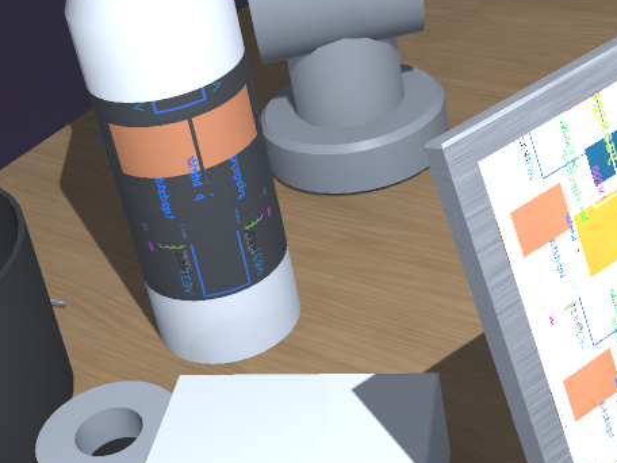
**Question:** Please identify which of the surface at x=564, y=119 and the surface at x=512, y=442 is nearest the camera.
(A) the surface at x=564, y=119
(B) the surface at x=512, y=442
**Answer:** A

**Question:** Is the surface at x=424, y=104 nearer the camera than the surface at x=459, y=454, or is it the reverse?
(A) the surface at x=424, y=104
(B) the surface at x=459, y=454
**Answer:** B

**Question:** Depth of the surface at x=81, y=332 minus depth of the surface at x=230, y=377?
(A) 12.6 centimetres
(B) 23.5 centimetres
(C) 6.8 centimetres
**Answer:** A

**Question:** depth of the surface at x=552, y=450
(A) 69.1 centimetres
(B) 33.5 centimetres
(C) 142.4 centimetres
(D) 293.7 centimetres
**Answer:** B

